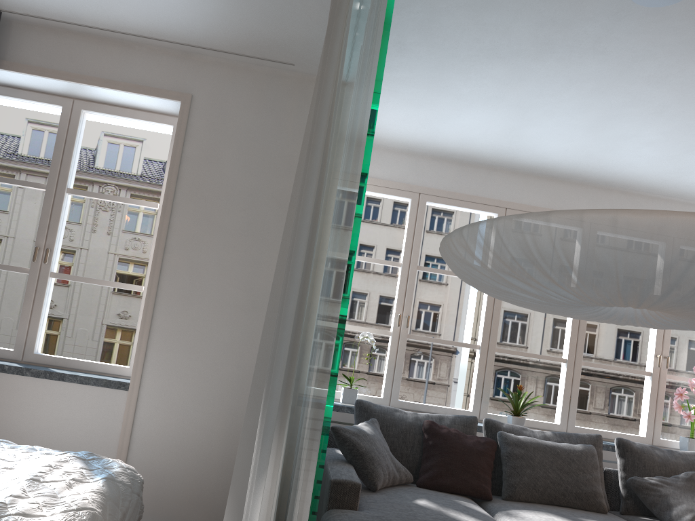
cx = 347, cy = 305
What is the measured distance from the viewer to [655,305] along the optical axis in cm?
194

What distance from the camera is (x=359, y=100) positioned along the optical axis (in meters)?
1.09

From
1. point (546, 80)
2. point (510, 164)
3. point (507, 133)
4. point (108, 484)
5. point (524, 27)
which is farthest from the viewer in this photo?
point (510, 164)

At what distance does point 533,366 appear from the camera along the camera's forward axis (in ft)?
171

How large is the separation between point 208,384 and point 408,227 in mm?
2002

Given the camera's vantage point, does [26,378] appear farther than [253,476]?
Yes

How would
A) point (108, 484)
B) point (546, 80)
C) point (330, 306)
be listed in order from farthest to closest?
point (546, 80), point (108, 484), point (330, 306)

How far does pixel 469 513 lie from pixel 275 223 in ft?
6.36

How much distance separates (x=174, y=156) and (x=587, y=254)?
102 inches

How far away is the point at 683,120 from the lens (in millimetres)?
3486

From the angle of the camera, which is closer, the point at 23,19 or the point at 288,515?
the point at 288,515

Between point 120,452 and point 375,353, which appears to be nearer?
point 120,452

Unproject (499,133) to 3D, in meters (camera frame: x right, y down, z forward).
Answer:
(1.03, -1.17, 4.06)

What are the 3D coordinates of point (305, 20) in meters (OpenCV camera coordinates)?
(-0.21, -1.44, 3.04)

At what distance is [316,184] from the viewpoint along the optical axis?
1.81m

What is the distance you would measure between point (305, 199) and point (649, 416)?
12.9ft

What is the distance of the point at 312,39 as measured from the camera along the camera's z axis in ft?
10.5

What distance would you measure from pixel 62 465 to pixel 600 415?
5229cm

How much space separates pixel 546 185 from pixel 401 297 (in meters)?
1.46

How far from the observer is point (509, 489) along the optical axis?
3614 millimetres

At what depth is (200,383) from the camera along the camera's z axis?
3454 mm

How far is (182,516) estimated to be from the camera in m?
3.39

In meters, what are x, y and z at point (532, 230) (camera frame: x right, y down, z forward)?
(0.55, -0.22, 1.79)
